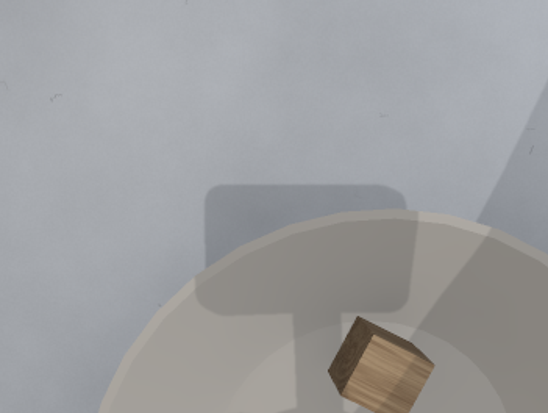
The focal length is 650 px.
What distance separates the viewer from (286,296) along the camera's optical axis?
212 millimetres

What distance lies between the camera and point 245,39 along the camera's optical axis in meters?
0.214

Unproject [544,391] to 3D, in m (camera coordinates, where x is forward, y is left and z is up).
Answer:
(0.227, -0.090, -0.062)

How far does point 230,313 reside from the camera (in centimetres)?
20.7

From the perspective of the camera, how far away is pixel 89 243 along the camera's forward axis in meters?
0.215

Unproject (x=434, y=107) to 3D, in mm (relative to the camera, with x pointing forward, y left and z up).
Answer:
(223, -53, 33)

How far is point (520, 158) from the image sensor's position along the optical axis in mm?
228

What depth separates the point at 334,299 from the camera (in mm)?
217

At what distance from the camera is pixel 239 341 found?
0.704 feet

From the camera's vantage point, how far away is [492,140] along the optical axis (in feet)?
0.742

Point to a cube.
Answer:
(380, 371)
